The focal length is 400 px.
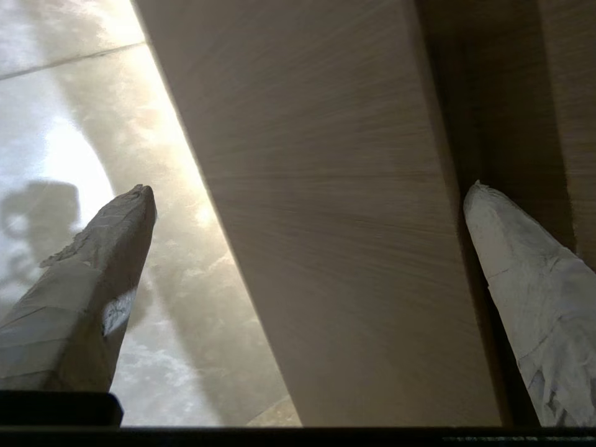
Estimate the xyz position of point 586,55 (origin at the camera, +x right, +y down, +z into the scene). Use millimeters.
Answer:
(59, -35, 85)

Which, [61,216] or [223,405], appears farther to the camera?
[223,405]

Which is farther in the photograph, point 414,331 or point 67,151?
point 67,151

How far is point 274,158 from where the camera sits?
0.678ft

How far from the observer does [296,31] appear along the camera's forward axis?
0.154 metres

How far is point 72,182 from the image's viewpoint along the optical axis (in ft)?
1.605

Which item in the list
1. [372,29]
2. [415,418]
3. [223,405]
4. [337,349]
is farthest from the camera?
[223,405]

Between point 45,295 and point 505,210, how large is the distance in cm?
10.9

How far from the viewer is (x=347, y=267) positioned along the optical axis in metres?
0.188

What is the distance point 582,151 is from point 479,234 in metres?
0.030

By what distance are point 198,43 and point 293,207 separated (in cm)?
11.4

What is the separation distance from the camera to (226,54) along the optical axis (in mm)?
205

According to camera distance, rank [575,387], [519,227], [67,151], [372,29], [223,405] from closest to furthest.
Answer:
[575,387], [519,227], [372,29], [67,151], [223,405]

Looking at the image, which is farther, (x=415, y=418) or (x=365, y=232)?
(x=415, y=418)

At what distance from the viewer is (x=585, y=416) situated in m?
0.071

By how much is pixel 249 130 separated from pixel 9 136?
15.59 inches

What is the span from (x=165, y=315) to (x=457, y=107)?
52.8 centimetres

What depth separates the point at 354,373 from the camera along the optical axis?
23.0 cm

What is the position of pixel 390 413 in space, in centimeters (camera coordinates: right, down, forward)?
(4.9, 10.1, 21.4)

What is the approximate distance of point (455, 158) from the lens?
0.408 feet

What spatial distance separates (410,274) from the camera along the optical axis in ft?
0.496

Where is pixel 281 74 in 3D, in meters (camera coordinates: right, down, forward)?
(-0.007, -0.063, 0.170)

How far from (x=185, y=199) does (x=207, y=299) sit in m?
0.152
